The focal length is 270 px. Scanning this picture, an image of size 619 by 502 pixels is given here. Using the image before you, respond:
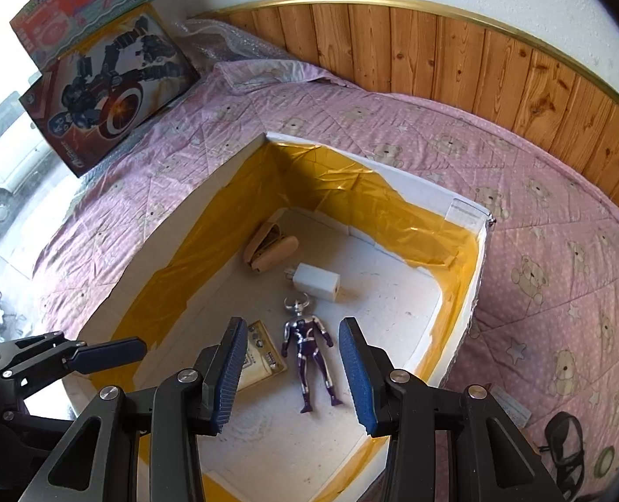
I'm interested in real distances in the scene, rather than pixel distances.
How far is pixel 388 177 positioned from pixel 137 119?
0.683 metres

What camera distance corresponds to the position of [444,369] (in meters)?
0.119

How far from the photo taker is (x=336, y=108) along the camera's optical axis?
0.483m

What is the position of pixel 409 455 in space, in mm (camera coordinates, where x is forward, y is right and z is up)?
(47, 25, -48)

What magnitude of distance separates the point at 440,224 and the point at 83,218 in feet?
2.020

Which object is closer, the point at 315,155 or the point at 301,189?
the point at 315,155

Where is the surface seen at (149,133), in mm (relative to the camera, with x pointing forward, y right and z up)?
(512, -371, 280)

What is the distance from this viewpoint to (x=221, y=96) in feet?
1.799

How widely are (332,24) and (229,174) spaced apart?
0.477 m

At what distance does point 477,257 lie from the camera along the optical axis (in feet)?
0.552

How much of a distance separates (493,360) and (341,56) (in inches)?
24.79

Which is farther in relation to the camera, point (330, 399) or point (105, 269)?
point (105, 269)

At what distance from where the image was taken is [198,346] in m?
0.263

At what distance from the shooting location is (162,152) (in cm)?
47.7

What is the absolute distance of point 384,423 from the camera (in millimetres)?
65

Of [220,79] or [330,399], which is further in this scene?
[220,79]

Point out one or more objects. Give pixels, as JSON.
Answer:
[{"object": "quilt", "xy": [534, 228]}]

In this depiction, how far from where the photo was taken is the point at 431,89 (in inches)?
17.37
